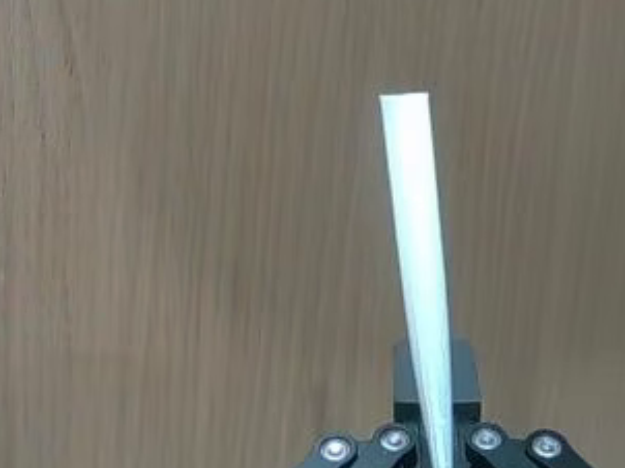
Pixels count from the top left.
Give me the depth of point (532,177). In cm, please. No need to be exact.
about 34 centimetres
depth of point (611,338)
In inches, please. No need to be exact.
about 16 inches
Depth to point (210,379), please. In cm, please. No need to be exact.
about 27 centimetres
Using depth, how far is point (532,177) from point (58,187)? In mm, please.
about 195 millimetres
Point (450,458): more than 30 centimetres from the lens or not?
no
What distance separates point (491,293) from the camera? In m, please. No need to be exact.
about 0.34 metres
